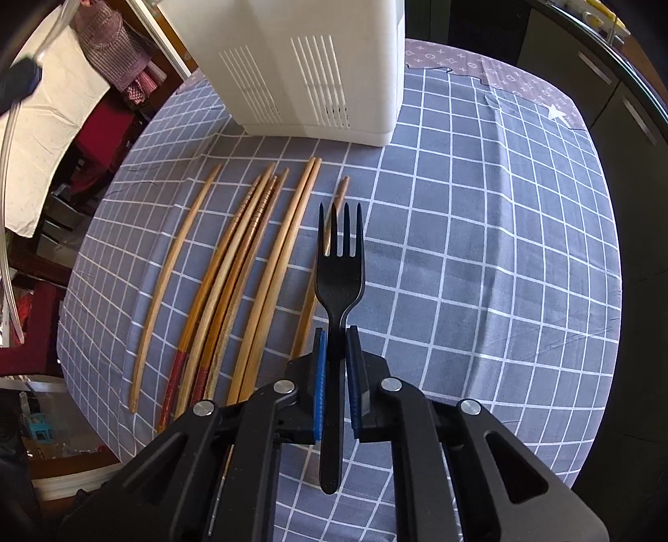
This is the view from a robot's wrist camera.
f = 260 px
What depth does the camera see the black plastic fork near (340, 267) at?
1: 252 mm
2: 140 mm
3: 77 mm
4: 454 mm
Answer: 2
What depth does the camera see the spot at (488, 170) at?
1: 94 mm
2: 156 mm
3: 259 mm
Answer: 2
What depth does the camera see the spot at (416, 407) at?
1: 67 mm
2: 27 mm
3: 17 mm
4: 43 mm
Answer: 1
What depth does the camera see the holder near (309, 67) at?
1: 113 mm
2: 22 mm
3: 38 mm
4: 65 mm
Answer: 1
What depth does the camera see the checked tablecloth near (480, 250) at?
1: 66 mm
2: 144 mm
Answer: 2
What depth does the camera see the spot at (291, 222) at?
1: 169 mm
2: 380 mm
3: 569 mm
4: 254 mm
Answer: 1
